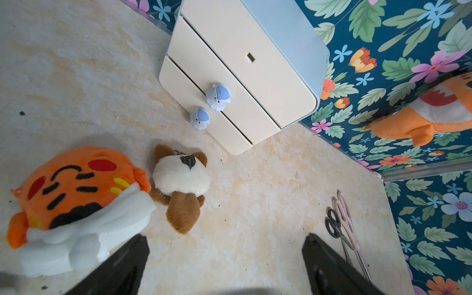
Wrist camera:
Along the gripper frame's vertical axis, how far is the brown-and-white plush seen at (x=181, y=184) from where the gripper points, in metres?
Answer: In the gripper's frame, the vertical correction needed to align with the brown-and-white plush seen at (x=181, y=184) is 0.038 m down.
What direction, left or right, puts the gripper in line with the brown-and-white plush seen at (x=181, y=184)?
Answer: Compared with the jaws, the brown-and-white plush seen at (x=181, y=184) is off to the left.
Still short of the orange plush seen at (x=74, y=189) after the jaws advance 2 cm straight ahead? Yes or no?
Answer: yes
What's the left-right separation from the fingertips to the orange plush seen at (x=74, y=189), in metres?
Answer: The arm's lateral step to align the jaws with the orange plush seen at (x=74, y=189) is 0.122 m to the left.
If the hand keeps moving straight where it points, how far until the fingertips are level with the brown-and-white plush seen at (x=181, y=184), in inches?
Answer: For the fingertips to be even with the brown-and-white plush seen at (x=181, y=184), the arm must advance 3.8 in.
